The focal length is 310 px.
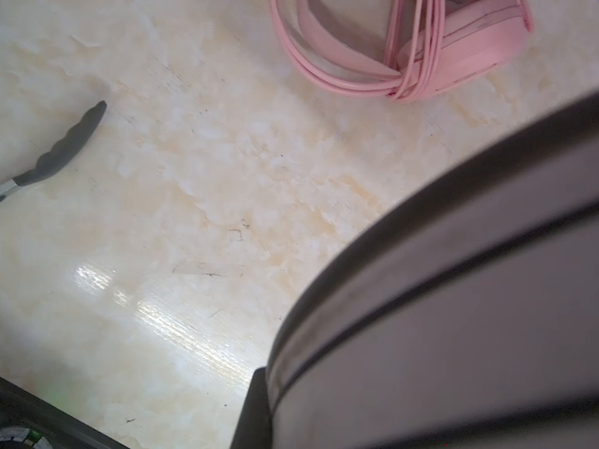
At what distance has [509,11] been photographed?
24.8 centimetres

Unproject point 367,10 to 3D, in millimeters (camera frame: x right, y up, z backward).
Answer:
(69, 206, -316)

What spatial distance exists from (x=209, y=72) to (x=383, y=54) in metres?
0.18

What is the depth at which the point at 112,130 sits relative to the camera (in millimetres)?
269

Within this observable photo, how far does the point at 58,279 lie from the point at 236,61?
0.829ft

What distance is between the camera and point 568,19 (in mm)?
385

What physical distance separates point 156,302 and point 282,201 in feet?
0.52

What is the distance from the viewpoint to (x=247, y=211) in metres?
0.31

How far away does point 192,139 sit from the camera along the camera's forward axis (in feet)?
0.95

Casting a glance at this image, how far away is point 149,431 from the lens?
12.69 inches

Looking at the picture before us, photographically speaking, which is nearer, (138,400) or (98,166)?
(98,166)

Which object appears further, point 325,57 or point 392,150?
point 392,150

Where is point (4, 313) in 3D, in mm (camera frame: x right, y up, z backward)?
(-267, -75, -268)

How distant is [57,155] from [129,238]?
0.292 ft

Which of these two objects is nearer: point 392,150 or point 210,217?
point 210,217

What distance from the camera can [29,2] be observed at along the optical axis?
0.24m

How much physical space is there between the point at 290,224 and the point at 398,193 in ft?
0.42

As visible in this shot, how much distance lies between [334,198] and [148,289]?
0.682 ft

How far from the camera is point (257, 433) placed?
73 millimetres

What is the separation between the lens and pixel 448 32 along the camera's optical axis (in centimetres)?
25.1

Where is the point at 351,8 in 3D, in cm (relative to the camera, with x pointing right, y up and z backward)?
(5.2, 20.5, -31.1)
